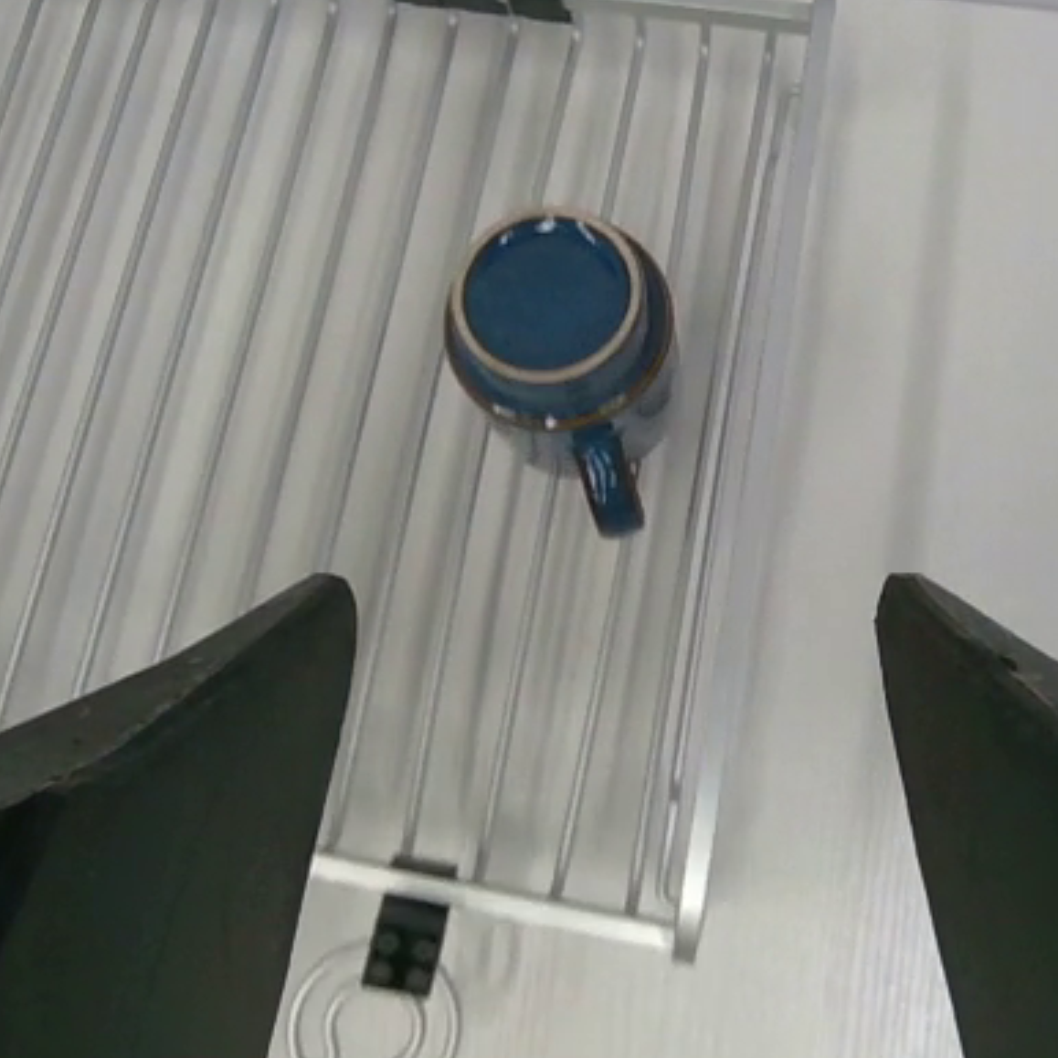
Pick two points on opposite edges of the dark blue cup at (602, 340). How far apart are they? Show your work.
Real span ≈ 6.1 cm
Opposite edges: (508, 435), (665, 278)
Span in pixels = √((665 − 508)² + (435 − 278)²) = 222 px
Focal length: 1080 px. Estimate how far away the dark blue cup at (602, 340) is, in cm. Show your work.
Distance from the camera = focal length × real span ÷ span in pixels = 1080 × 6.1 ÷ 222 = 29.7 cm
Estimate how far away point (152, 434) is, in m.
0.41
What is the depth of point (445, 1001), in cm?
31.4
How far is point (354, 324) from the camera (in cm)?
41.7
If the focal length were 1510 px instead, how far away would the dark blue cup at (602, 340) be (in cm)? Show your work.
Distance from the camera = focal length × real span ÷ span in pixels = 1510 × 6.1 ÷ 222 = 41.5 cm
